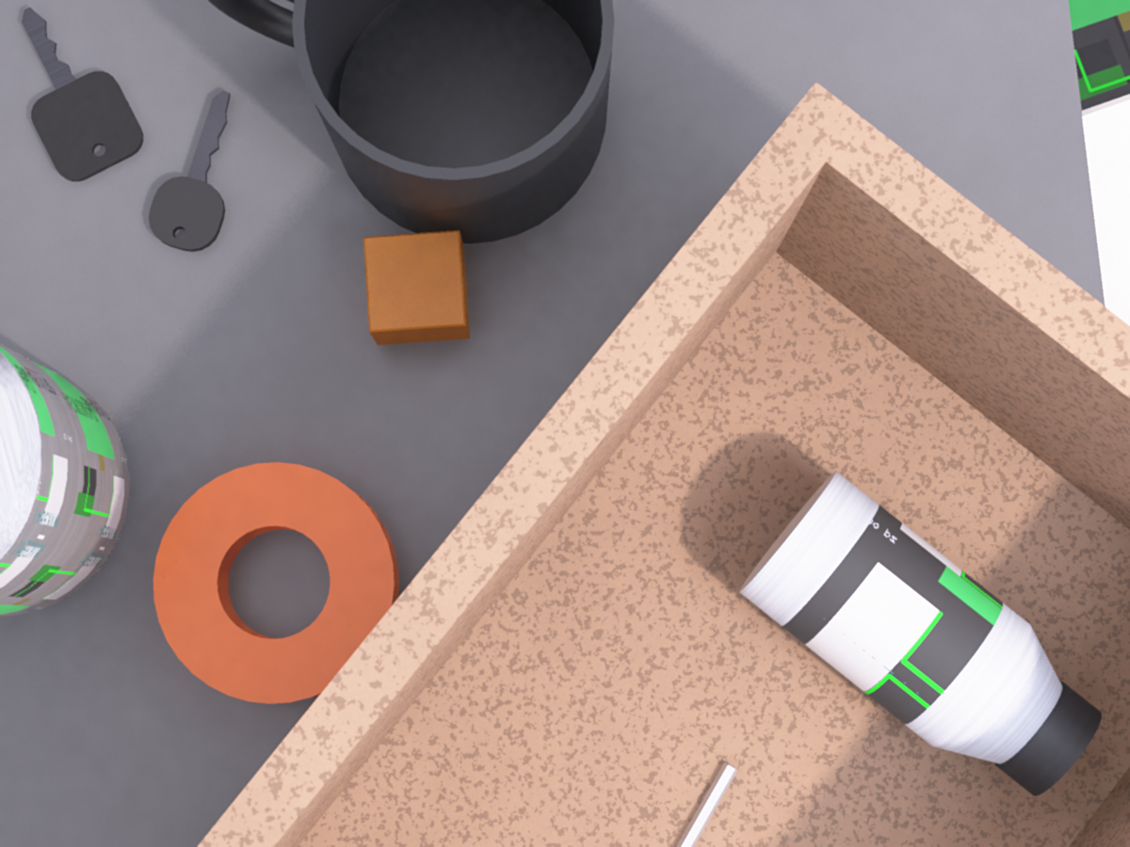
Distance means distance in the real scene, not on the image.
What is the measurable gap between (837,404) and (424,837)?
174 millimetres

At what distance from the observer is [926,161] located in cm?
61.3

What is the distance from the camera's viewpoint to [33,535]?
508mm

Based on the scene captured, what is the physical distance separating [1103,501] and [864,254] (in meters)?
0.114

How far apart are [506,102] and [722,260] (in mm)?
146

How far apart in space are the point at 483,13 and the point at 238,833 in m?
0.263

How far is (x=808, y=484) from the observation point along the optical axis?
600 millimetres

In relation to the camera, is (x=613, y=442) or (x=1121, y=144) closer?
(x=613, y=442)

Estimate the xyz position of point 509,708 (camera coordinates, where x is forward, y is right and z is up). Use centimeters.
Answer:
(59.4, -1.6, -8.2)

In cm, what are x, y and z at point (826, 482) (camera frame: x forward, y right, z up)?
(58.1, 7.4, -1.7)

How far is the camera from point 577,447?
48.4 centimetres

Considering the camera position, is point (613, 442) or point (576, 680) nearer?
point (613, 442)

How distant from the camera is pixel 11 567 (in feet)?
1.669

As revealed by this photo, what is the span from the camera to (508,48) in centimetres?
61.3

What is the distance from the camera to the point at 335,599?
1.906 ft

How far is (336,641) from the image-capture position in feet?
1.902
